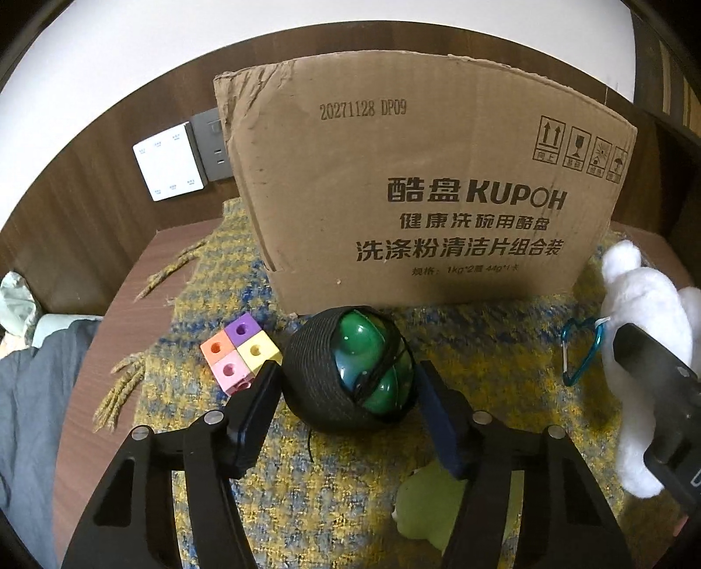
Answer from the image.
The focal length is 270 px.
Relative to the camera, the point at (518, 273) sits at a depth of 15.2 centimetres.
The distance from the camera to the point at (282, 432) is 13.1 centimetres.
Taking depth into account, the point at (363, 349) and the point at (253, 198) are 8.2 centimetres apart.
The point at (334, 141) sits 9.4 centimetres from the camera.
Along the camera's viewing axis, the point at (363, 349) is 10.1 centimetres out.
